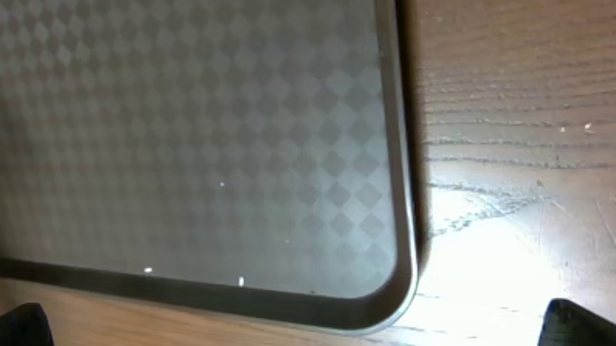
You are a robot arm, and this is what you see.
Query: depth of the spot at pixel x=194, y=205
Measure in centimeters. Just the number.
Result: 32.6
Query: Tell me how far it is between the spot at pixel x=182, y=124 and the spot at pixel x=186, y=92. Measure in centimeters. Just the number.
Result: 2.2
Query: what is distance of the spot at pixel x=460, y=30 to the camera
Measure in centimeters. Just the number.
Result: 23.4
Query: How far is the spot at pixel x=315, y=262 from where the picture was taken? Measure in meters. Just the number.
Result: 0.301
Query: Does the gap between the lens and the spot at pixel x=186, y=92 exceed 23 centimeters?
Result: yes
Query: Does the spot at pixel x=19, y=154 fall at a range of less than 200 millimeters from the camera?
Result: no
